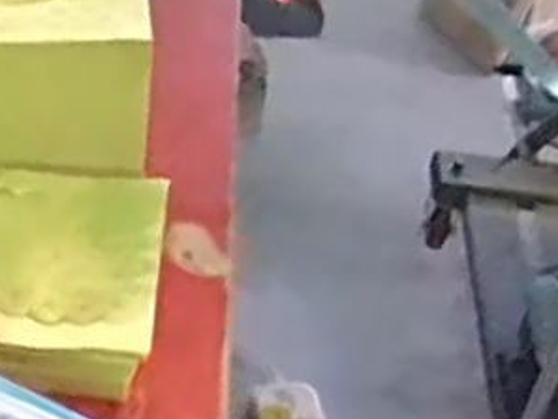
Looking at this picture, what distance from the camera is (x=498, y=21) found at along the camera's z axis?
0.980 meters

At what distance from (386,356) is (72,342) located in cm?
122.1

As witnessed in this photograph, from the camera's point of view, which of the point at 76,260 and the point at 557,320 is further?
the point at 557,320

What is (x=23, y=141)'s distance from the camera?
63.4 centimetres

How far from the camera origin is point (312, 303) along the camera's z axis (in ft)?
5.764

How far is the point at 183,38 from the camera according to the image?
85.4 cm

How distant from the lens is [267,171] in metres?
2.029

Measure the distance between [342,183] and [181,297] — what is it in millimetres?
1477

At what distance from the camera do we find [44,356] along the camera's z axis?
0.544 metres

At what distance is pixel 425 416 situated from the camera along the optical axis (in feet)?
5.572

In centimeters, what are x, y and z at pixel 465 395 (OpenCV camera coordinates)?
(27.5, 27.7, 170.2)

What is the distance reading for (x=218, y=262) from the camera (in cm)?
64.2

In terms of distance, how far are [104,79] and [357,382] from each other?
1158 mm

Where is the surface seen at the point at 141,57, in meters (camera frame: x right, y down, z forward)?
(-0.076, -0.084, 0.620)

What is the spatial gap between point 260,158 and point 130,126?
4.475ft

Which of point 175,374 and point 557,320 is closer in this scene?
point 175,374

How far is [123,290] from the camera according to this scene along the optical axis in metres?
0.572

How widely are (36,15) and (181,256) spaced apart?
0.158 metres

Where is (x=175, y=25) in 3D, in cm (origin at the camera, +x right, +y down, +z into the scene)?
(-8.0, -14.2, 86.7)

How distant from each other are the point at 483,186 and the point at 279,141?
0.476m
